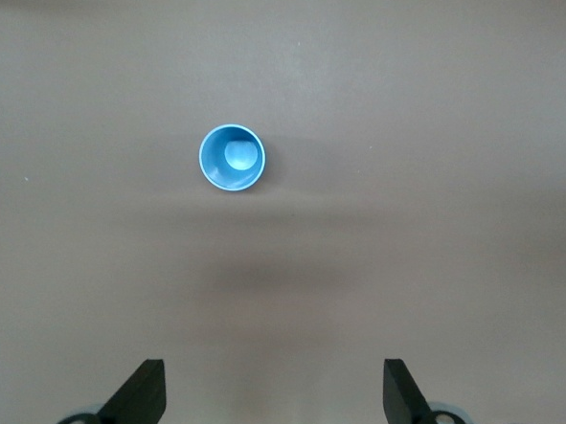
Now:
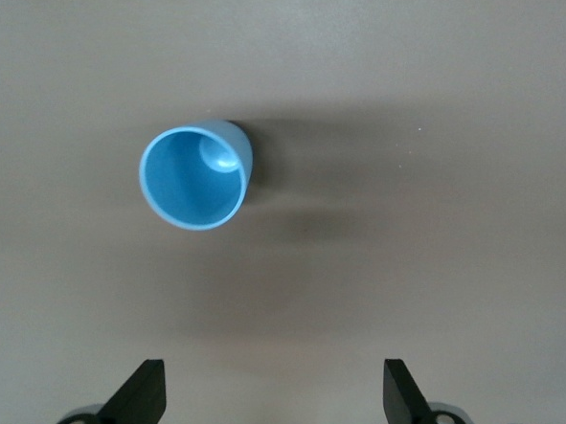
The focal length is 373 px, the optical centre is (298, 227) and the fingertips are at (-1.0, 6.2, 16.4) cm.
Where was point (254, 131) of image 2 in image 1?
[264, 142]
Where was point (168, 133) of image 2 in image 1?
[222, 127]
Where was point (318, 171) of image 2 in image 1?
[305, 173]
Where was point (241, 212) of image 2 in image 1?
[248, 199]
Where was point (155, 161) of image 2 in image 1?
[208, 145]
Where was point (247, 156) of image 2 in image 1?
[263, 151]
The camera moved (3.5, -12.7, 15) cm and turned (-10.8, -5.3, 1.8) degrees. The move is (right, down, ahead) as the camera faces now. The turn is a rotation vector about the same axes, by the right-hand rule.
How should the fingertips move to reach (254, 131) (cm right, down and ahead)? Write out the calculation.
In image 1: (264, 142)
Lens distortion: small
Without the rotation = (264, 142) rotated by (10.8, 5.3, -1.8) degrees = (294, 65)
Disparity in y = 65 − 131 = -66 px
Pixels from centre = 65 − 227 = -162 px
Depth = (focal length × move down − pixels from centre × move ahead) ÷ disparity = (373 × (-12.7) − (-162) × 15) ÷ (-66) = (-4737.1 − (-2430)) ÷ (-66) = -2307.1 ÷ (-66) = 35.0 cm
Right of the camera = (x − centre x) × depth ÷ focal length = (254 − 298) × 35.0 ÷ 373 = -4.1 cm
Down from the camera = (y − centre y) × depth ÷ focal length = (131 − 227) × 35.0 ÷ 373 = -9.0 cm
Offset = (right, down, depth) − fingertips = (-4.1, -9.0, 35.0) − (-1.0, 6.2, 16.4) = (-3.1, -15.2, 18.6) cm
Between the fingers? no
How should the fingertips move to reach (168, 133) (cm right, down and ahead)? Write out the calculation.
In image 1: (222, 127)
Lens distortion: small
Without the rotation = (222, 127) rotated by (10.8, 5.3, -1.8) degrees = (249, 51)
Disparity in y = 51 − 133 = -82 px
Pixels from centre = 51 − 227 = -176 px
Depth = (focal length × move down − pixels from centre × move ahead) ÷ disparity = (373 × (-12.7) − (-176) × 15) ÷ (-82) = (-4737.1 − (-2640)) ÷ (-82) = -2097.1 ÷ (-82) = 25.6 cm
Right of the camera ≈ -9.1 cm
Down from the camera ≈ -6.5 cm
Offset = (right, down, depth) − fingertips = (-9.1, -6.5, 25.6) − (-1.0, 6.2, 16.4) = (-8.1, -12.7, 9.2) cm
Between the fingers? no
